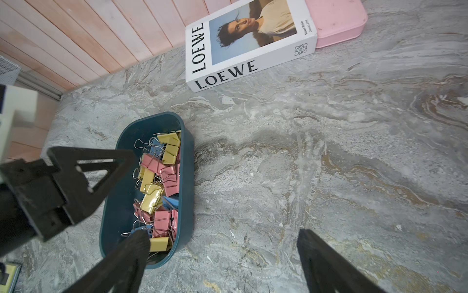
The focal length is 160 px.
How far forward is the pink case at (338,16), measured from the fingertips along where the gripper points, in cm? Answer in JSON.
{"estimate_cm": 30.6}

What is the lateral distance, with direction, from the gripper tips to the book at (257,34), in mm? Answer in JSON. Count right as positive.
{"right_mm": 66}

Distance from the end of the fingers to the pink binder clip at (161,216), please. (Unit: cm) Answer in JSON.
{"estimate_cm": 24.2}

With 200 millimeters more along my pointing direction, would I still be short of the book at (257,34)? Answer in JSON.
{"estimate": true}

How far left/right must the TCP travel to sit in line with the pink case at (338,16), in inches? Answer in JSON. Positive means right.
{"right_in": 8.2}

